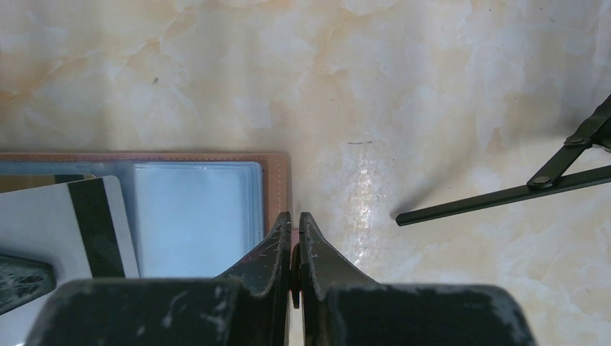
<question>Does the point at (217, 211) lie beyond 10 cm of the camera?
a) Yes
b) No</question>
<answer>a</answer>
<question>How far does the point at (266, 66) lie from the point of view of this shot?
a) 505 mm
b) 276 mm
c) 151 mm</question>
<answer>c</answer>
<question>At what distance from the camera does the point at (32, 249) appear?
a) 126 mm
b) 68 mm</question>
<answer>a</answer>
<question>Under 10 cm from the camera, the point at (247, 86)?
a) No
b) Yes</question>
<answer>a</answer>
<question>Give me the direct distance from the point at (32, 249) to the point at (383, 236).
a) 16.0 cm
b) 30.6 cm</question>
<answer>a</answer>
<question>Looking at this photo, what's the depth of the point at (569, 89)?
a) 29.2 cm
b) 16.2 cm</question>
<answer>b</answer>
